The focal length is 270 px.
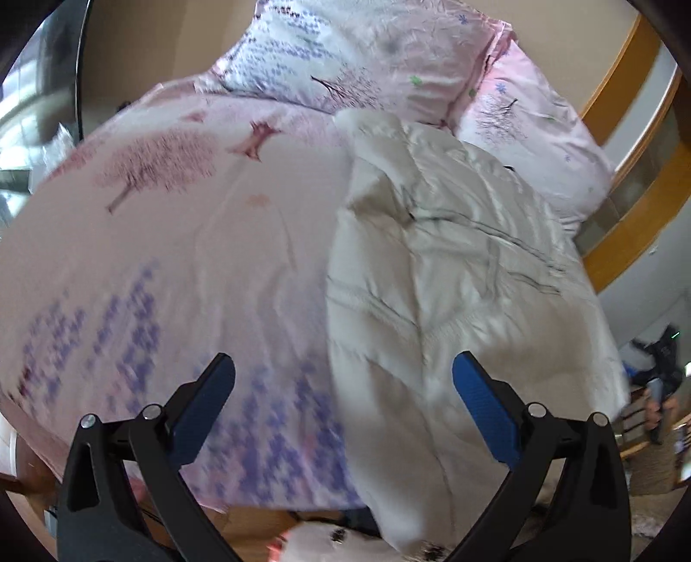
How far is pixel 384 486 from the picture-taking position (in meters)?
0.091

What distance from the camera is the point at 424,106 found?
38.8 centimetres

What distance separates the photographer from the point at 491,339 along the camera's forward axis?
5.69 inches

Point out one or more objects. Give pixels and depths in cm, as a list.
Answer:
- large white quilted coat [441,268]: 17.3 cm

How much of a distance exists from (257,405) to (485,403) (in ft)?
0.345

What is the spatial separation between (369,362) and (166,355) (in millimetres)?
107

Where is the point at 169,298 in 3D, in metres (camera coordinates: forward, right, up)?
(0.131, -0.102, -0.009)

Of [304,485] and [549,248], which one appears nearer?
[304,485]

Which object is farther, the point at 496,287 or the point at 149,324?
the point at 496,287

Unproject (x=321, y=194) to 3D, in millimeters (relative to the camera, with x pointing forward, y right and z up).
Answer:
(246, -22, 86)

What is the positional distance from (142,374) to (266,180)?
0.194 m

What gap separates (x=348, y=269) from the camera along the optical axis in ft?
0.508

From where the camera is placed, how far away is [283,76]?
31.8cm

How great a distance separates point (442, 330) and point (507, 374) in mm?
54

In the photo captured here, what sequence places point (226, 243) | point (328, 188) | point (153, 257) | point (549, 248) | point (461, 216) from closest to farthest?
1. point (153, 257)
2. point (226, 243)
3. point (461, 216)
4. point (328, 188)
5. point (549, 248)

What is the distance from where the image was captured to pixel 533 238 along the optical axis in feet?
0.905

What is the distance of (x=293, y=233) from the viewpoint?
0.661ft

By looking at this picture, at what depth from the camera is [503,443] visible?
0.060 metres
